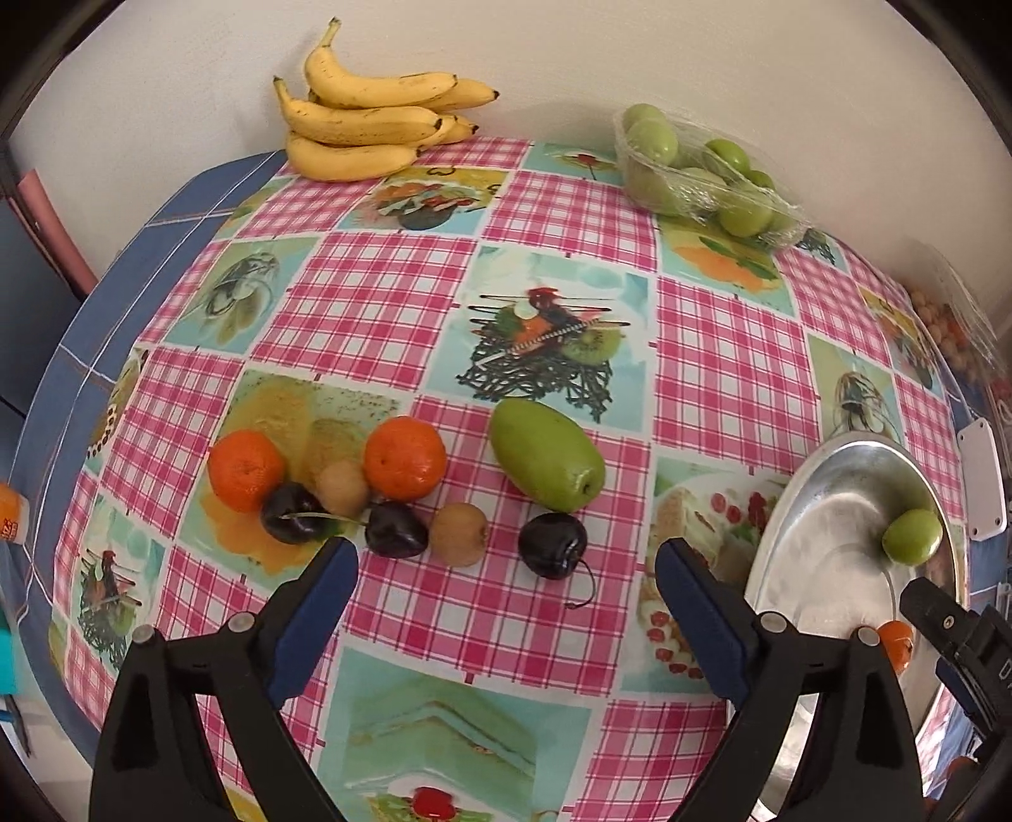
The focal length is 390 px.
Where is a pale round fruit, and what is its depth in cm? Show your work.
Pixel: (458, 529)
Edge pixels: (429, 534), (487, 534)
Apparent size = 487 - 429 = 58 px
Actual size ≈ 2.3 cm
Distance = focal length * actual size / apparent size = 390 * 2.3 / 58 = 15.5 cm
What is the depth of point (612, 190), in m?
0.288
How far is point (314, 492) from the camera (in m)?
0.177
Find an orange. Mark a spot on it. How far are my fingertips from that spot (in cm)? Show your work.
Where the fingertips would meet: pixel (503, 535), depth ≈ 13.1 cm
Orange: pixel (405, 452), depth ≈ 15.5 cm
Forward = object depth - fingertip depth = 15.5 - 13.1 = 2.4 cm
Right of the fingertips ≈ -4.0 cm
Down from the fingertips ≈ -2.8 cm
Distance = sqrt(forward^2 + right^2 + down^2) = sqrt(2.4^2 + (-4.0)^2 + (-2.8)^2) = 5.4 cm
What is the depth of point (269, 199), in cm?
29.8
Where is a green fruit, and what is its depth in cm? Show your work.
Pixel: (549, 458)
Edge pixels: (492, 412), (597, 495)
Apparent size = sqrt((597 - 492)^2 + (495 - 412)^2) = 134 px
Actual size ≈ 5.6 cm
Distance = focal length * actual size / apparent size = 390 * 5.6 / 134 = 16.3 cm
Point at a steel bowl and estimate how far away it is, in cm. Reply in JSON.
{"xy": [823, 569], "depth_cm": 15.5}
